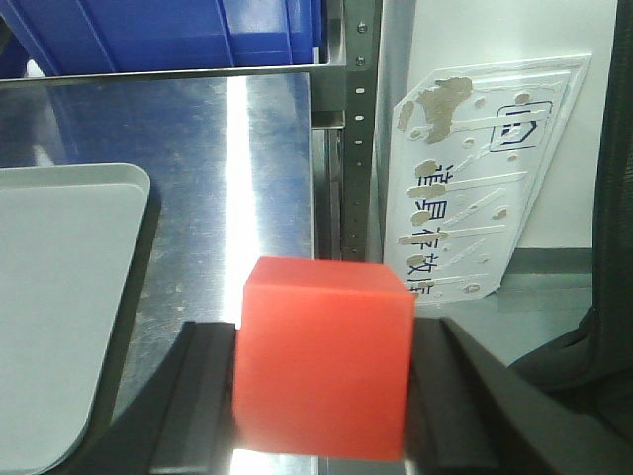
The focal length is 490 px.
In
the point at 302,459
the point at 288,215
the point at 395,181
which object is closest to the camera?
the point at 302,459

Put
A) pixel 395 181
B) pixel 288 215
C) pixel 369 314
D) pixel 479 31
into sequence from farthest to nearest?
pixel 395 181 > pixel 479 31 > pixel 288 215 > pixel 369 314

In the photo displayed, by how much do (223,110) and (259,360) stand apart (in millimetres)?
420

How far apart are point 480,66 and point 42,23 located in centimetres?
59.5

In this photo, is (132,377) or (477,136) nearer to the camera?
(132,377)

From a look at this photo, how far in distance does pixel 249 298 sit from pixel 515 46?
0.789 metres

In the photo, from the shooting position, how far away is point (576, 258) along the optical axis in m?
1.178

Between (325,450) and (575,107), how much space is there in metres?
0.904

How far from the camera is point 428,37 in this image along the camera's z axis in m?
0.737

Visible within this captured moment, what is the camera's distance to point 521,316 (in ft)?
3.860

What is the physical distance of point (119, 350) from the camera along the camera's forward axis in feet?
1.032

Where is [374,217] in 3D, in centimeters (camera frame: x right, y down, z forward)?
(11.9, -1.2, 105.1)

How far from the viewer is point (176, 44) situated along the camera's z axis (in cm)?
51.6

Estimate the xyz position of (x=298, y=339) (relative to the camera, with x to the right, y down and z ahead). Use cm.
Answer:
(-0.4, 2.2, 8.9)

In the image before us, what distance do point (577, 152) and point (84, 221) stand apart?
2.838ft

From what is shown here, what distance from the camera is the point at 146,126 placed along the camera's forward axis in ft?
1.527

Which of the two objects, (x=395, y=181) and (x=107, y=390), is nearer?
(x=107, y=390)

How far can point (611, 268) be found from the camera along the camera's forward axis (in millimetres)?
509

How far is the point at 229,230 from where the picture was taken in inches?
14.93

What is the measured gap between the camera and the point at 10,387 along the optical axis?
296 mm

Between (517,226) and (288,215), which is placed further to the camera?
(517,226)

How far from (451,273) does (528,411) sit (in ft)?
3.566

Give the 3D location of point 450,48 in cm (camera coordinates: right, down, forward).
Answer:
(20.0, -26.6, 75.0)
